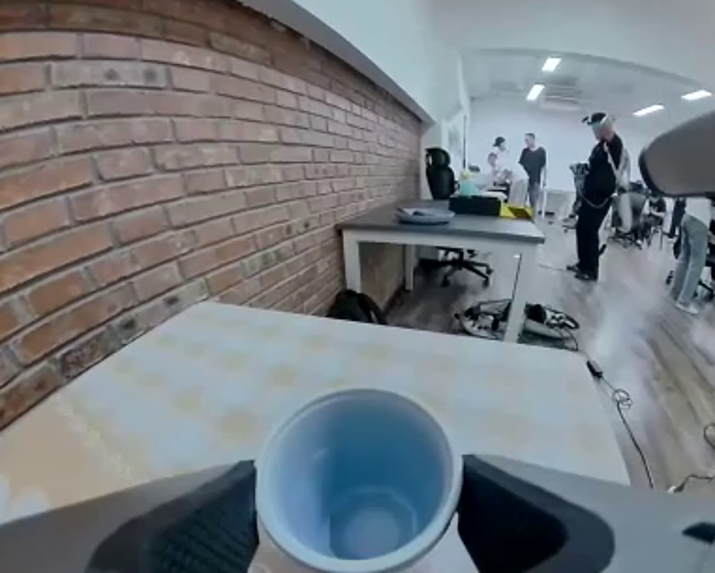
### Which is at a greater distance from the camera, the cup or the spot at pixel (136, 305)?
the spot at pixel (136, 305)

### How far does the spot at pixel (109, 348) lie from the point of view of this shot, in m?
0.423 m

